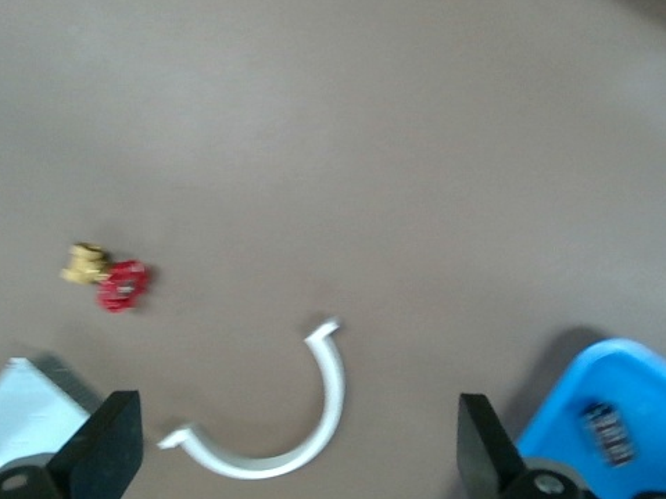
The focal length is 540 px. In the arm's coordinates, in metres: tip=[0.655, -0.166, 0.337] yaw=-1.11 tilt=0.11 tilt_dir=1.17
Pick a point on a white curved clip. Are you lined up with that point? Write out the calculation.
White curved clip: at (210, 455)
Going straight down, the gripper lands at: (348, 282)
Error right in the image ≈ -0.133 m
Error up in the image ≈ -0.157 m
Image right, in the arm's axes = (cos(yaw), sin(yaw)) = (cos(-1.11), sin(-1.11)) = (0.445, -0.896)
Image up, in the arm's axes = (-sin(yaw), cos(yaw)) = (0.896, 0.445)
Move = error right × image right + error up × image up = -0.133 × (0.445, -0.896) + (-0.157) × (0.896, 0.445) = (-0.200, 0.049) m
Goal = tip + move = (0.655, -0.166) + (-0.200, 0.049) = (0.455, -0.117) m
Length of the move = √((-0.200)² + 0.049²) = 0.206 m
Lined up (within 0.02 m)? 0.206 ≥ 0.02, so no
